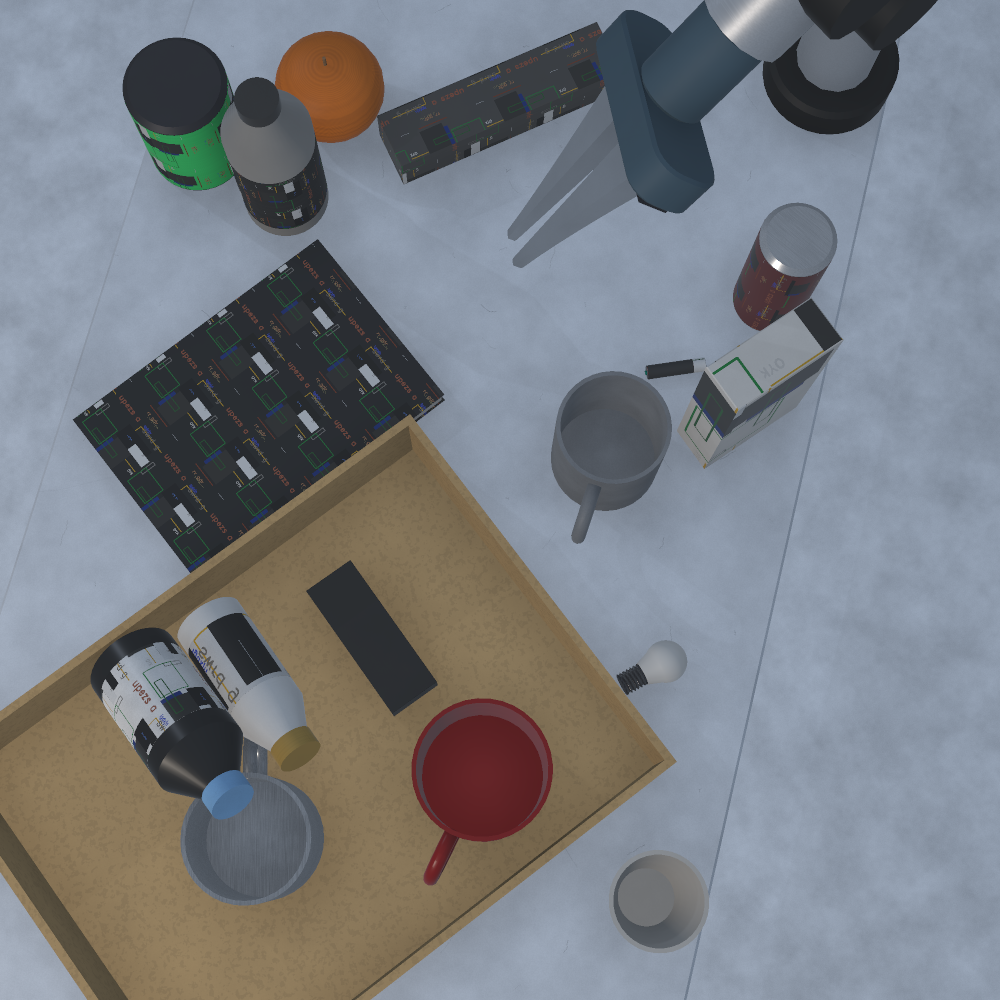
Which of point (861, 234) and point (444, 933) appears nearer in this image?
point (444, 933)

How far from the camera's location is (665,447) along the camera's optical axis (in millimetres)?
1149

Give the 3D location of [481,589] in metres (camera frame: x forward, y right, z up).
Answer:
(1.221, -0.013, -0.065)

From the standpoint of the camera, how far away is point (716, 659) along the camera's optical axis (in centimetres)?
121.5

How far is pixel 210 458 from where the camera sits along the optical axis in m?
1.225

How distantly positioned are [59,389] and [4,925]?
0.850 metres

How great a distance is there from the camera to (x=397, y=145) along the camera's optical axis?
125.3 centimetres

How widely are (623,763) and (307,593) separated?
0.258 meters

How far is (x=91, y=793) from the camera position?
1.189 meters

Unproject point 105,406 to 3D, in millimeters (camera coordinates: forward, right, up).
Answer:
(1232, -289, 68)

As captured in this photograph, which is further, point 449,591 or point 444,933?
point 449,591

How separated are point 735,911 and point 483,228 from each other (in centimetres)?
86.1

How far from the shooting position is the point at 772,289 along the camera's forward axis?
1172mm

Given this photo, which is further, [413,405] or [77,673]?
[413,405]

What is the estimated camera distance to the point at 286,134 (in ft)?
3.751

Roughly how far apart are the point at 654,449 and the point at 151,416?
369 millimetres

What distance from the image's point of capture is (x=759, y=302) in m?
1.207
